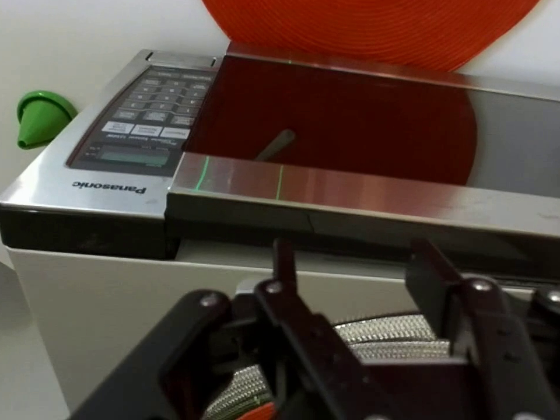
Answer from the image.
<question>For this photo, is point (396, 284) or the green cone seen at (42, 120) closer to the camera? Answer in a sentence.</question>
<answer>Looking at point (396, 284) and the green cone seen at (42, 120), what sits nearer the lens is point (396, 284).</answer>
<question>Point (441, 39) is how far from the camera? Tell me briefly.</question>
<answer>Point (441, 39) sits 45.2 centimetres from the camera.</answer>
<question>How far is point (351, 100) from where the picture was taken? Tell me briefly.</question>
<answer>The z-distance from the camera to point (351, 100) is 36.9 centimetres.</answer>
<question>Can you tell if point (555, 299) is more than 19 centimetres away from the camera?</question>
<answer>no</answer>
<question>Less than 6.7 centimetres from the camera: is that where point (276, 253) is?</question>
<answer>no</answer>
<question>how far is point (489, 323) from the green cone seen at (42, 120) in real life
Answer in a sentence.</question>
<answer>distance from the green cone seen at (42, 120) to point (489, 323) is roughly 50.6 centimetres</answer>
